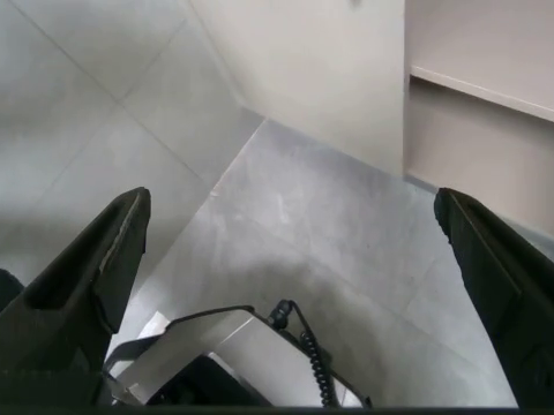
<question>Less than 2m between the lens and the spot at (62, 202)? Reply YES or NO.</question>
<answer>YES</answer>
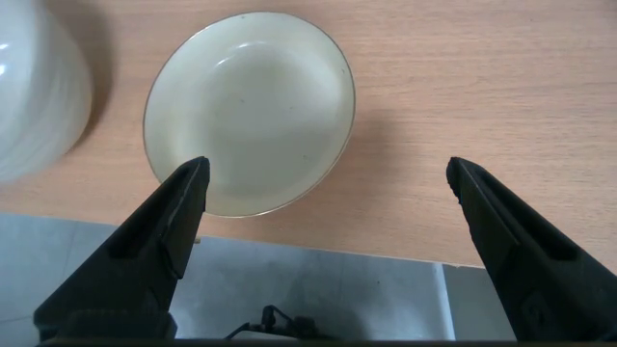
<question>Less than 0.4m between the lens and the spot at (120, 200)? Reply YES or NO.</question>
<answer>YES</answer>
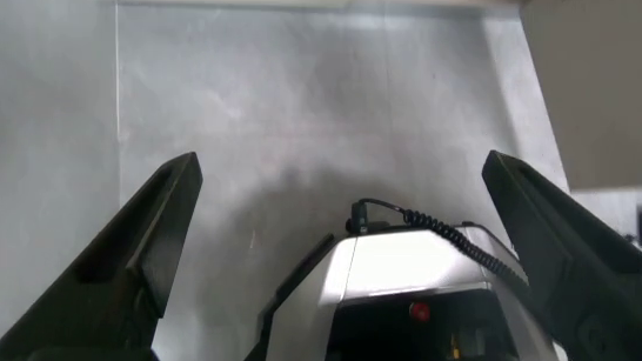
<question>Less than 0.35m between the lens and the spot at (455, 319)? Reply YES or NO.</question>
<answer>NO</answer>
